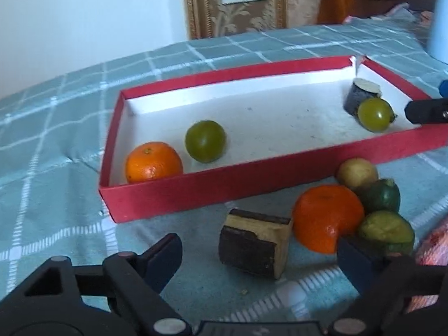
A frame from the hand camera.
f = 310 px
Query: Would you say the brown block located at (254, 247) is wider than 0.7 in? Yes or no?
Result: yes
